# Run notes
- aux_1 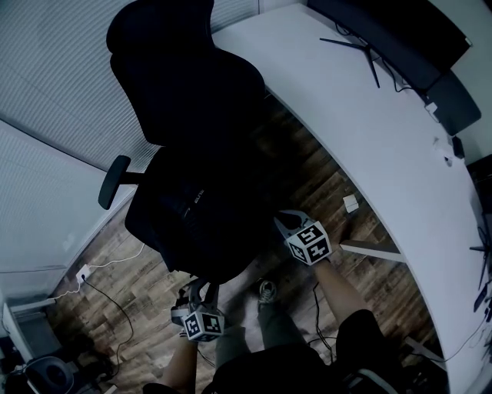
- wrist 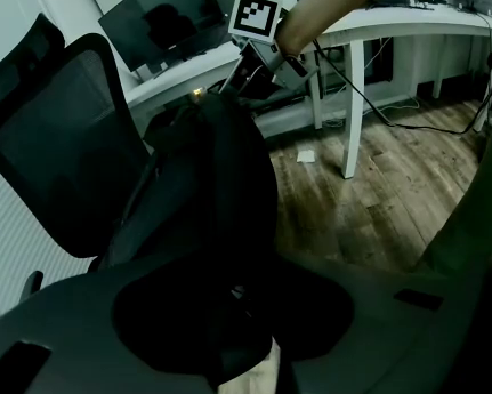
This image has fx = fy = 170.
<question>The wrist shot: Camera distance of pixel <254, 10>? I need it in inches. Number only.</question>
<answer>5.7</answer>
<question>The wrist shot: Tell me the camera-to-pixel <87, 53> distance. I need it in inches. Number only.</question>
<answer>9.0</answer>
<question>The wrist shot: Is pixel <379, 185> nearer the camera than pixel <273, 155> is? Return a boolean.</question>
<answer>True</answer>
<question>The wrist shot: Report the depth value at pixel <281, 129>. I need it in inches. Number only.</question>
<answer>56.3</answer>
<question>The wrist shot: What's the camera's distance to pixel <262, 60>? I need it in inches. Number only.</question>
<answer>7.9</answer>
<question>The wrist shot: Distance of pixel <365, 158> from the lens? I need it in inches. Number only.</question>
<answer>39.4</answer>
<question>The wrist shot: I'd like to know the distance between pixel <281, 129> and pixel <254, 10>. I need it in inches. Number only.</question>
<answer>53.7</answer>
